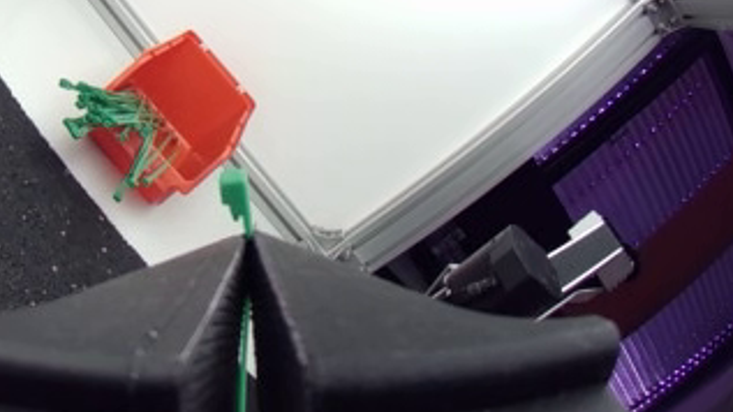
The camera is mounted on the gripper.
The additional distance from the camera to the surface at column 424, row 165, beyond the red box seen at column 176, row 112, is 17 cm.
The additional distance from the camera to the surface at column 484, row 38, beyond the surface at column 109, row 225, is 32 cm.
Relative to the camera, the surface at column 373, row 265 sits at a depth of 89 cm.
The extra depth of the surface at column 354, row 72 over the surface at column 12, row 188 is 44 cm.
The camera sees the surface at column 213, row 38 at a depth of 78 cm.
